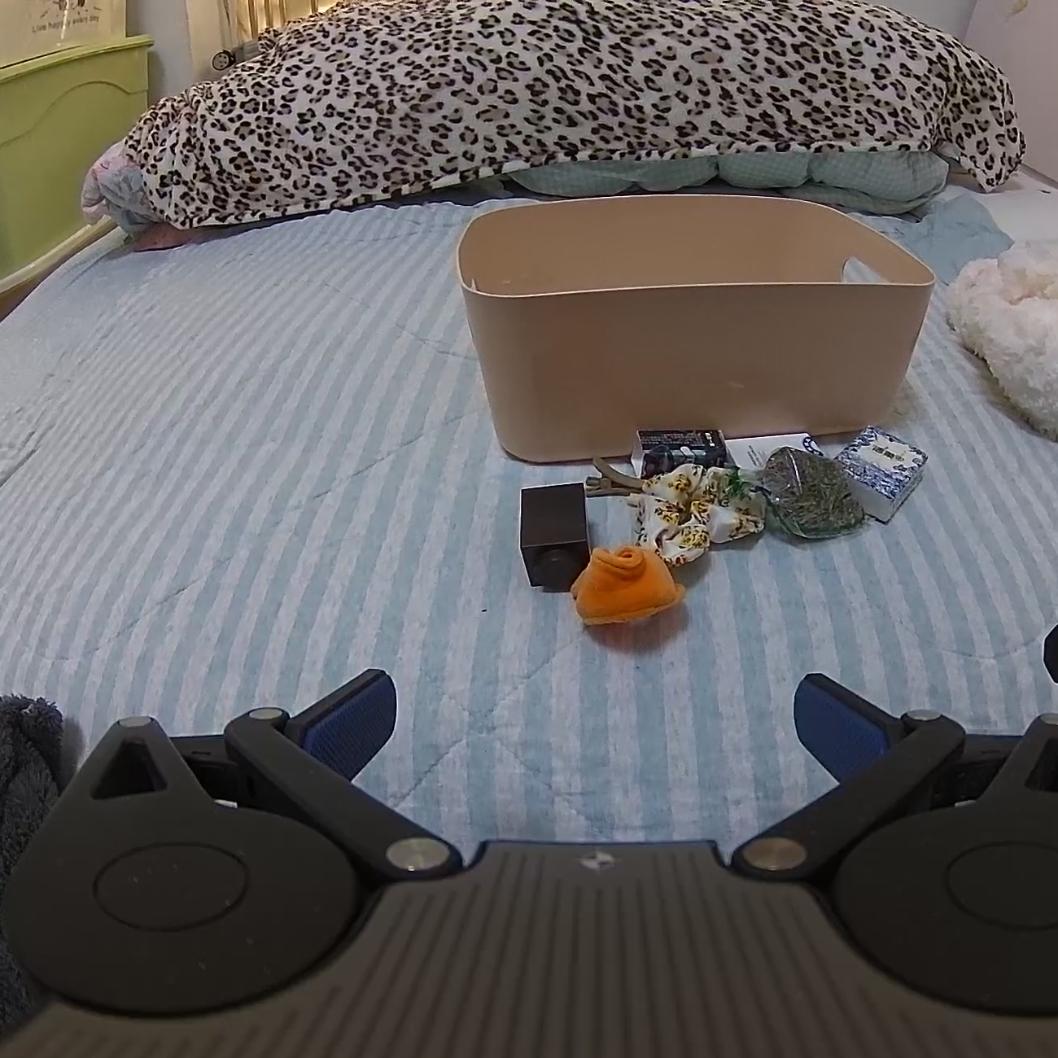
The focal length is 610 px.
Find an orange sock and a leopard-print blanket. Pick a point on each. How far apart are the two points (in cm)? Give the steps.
Orange sock: pixel (630, 582), depth ~ 25.1 cm
Leopard-print blanket: pixel (368, 101), depth ~ 64.7 cm
Difference across the image ~ 70.7 cm
Depth difference = 64.7 - 25.1 = 39.6 cm
Total distance = sqrt(difference across the image**2 + depth difference**2) = sqrt(70.7**2 + 39.6**2) = 81.0 cm
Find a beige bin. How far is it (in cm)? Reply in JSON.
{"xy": [617, 317], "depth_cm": 29.2}
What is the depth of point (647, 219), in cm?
44.0
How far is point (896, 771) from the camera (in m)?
0.08
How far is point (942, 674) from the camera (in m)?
0.27
